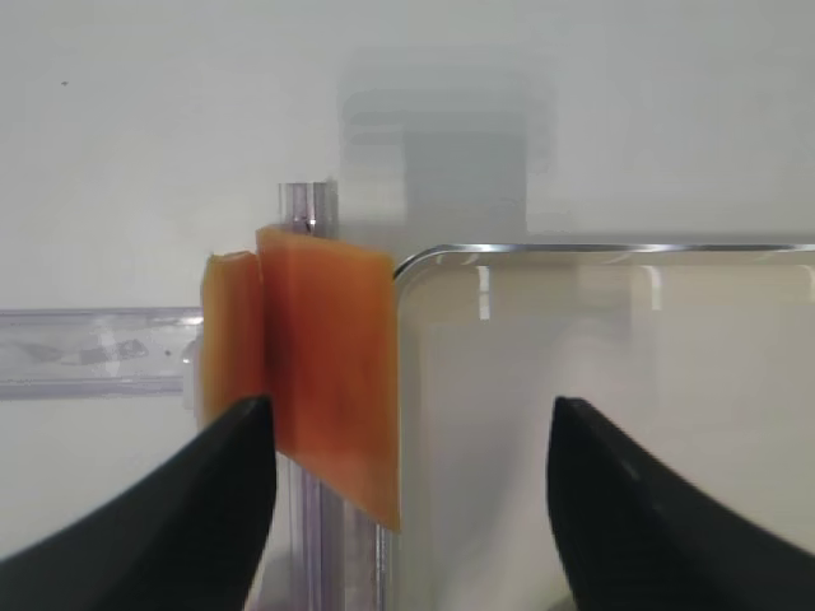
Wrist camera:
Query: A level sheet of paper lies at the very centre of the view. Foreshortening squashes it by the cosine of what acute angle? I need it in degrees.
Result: 10
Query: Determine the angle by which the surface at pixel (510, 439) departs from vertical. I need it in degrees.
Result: 89
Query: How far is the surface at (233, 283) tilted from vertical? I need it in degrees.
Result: 5
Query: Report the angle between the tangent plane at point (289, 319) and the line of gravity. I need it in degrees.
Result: 43
